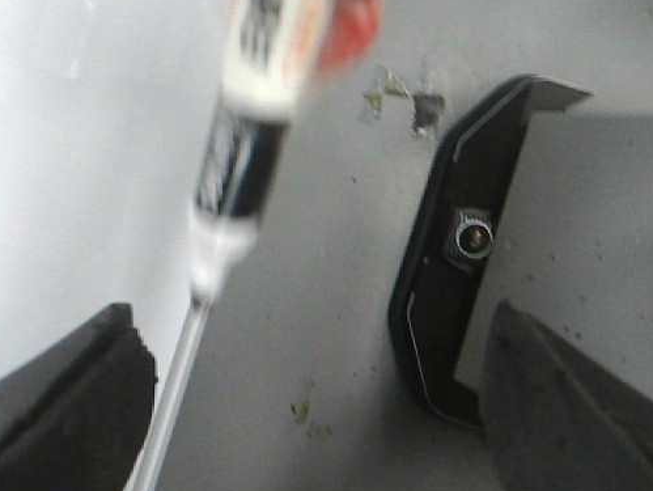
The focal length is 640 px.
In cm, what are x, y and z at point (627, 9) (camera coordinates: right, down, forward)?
(50.5, -39.6, 106.7)

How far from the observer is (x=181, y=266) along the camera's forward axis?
0.392m

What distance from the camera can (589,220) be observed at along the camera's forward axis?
2.327 feet

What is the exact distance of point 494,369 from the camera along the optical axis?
0.371 feet

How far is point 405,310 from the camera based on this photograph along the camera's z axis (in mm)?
996

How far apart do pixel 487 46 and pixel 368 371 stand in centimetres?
58.0

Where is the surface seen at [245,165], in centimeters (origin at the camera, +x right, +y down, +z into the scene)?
(-1.4, -1.4, 11.3)

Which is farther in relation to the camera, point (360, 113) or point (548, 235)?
point (360, 113)

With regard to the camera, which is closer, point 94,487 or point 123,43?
point 94,487

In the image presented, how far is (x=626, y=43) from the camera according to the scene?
3.494 feet

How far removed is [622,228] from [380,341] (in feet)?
1.619

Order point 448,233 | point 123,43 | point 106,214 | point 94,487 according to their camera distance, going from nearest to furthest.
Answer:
point 94,487
point 123,43
point 106,214
point 448,233

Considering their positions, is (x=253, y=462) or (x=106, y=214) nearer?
(x=106, y=214)

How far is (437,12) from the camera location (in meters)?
1.079

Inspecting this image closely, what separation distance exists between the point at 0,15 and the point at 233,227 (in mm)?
206

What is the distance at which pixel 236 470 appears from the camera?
1.067 m

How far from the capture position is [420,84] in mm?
1079

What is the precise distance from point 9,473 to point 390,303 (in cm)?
100.5

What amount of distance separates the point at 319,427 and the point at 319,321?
0.170 meters

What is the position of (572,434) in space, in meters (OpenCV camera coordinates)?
(0.033, 0.025, 0.088)

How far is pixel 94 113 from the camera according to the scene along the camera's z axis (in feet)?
1.015

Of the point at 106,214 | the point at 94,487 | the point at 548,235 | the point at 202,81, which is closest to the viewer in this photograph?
the point at 94,487

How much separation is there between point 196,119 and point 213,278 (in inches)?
9.79
